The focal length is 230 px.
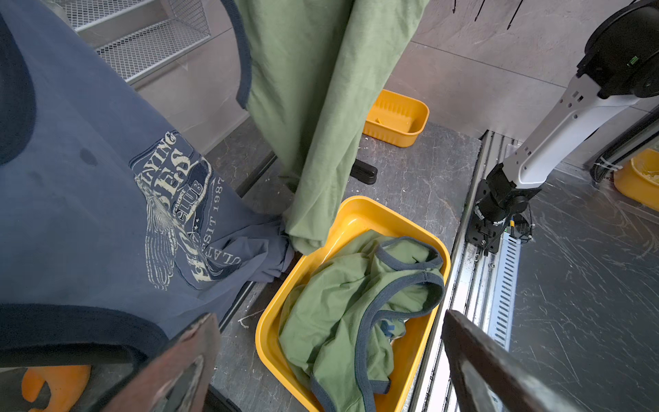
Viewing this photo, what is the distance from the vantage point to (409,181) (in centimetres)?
64.6

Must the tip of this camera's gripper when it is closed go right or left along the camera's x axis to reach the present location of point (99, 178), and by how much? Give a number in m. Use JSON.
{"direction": "left", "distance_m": 0.184}

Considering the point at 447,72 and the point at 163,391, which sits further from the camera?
the point at 447,72

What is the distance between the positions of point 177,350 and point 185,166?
0.347 metres

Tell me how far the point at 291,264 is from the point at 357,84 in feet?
1.227

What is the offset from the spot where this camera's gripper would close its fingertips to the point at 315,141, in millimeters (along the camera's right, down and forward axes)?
(-14, -105, 146)

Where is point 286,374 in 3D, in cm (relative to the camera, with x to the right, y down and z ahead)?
(-6.6, 25.7, 35.6)

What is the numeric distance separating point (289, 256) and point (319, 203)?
0.182 m

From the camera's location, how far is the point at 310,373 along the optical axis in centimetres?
36.0

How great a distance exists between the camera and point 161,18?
49.0 cm

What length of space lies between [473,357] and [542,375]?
0.542 meters

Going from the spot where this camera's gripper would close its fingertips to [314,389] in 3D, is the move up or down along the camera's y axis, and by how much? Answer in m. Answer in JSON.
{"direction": "down", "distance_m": 0.211}

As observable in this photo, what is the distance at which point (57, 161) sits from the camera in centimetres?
15.7

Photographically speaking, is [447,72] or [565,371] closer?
[565,371]

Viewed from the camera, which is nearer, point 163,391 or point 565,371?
point 163,391

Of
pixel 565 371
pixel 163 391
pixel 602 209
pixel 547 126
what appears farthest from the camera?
pixel 602 209

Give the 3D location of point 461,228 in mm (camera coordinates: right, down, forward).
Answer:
(328, 73, 572)

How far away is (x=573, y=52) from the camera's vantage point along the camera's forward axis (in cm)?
54.6

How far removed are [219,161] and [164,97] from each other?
0.619 ft

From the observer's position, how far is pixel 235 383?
39.9 centimetres

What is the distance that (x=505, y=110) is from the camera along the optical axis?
70.3 centimetres

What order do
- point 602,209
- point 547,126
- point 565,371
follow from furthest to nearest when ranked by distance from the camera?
point 602,209 > point 565,371 > point 547,126

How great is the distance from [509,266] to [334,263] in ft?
1.345

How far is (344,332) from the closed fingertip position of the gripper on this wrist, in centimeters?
33.0

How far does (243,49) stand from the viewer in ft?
0.704

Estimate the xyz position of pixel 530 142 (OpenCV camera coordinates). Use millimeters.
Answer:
(352, -89, 403)

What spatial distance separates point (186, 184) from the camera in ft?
1.195
